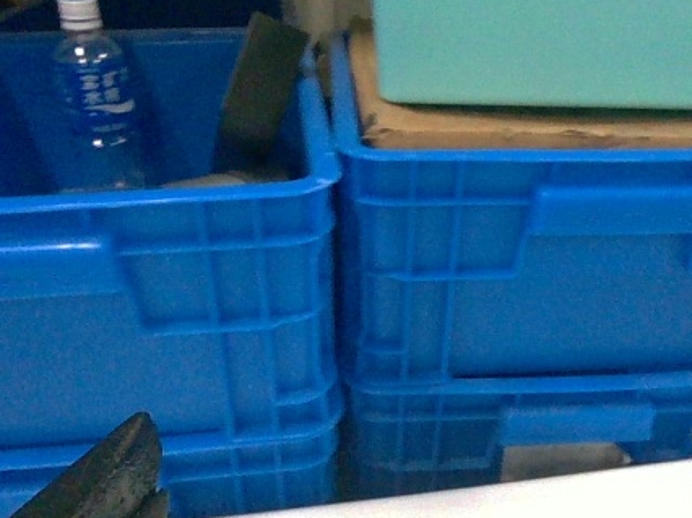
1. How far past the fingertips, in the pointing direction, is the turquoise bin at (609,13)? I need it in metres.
0.349 metres more.
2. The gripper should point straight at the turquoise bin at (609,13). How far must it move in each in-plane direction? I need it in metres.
Correction is 0.131 metres to the right and 0.013 metres up.
